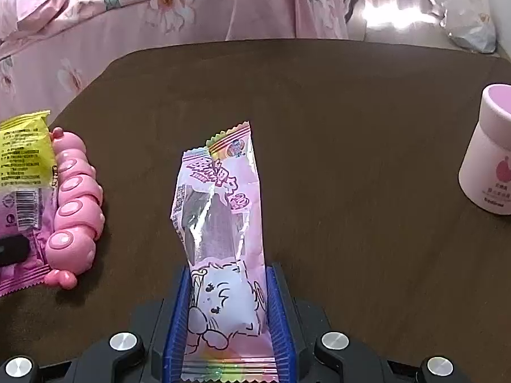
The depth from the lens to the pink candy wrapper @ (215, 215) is 136 mm.
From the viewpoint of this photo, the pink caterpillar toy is 180 mm away.
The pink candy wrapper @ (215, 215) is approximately 28 mm in width.
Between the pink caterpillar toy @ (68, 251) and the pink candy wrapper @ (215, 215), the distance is 99 mm.
